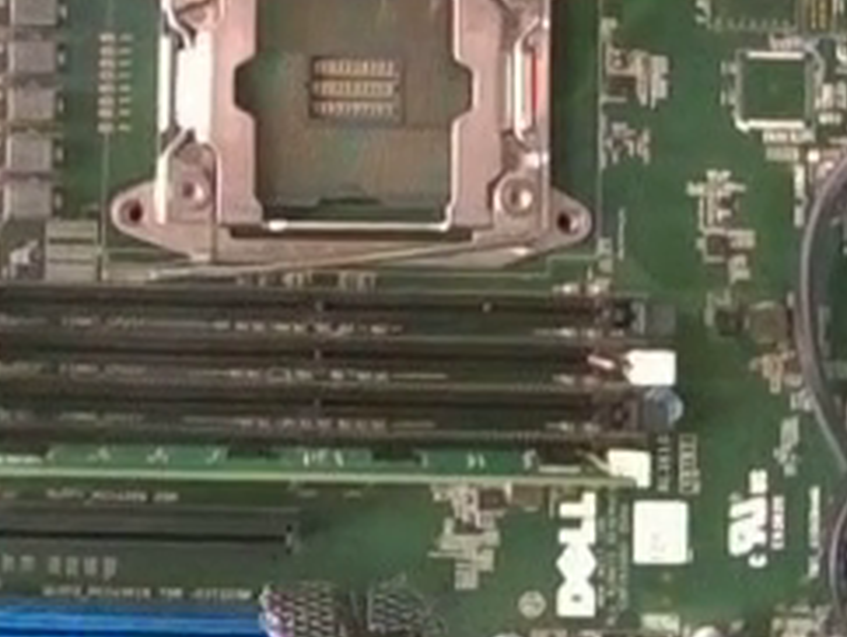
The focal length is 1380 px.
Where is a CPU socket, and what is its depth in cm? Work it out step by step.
Location: (351, 92)
Edges: (162, 84), (547, 84)
Size in the image = 547 - 162 = 385 px
Actual size ~ 8.3 cm
Distance from the camera = focal length * actual size / size in the image = 1380 * 8.3 / 385 = 29.8 cm
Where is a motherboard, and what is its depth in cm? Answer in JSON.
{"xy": [260, 145], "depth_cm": 29.7}
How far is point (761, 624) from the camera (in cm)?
29.6
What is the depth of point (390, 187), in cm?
29.7
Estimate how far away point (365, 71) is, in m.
0.299
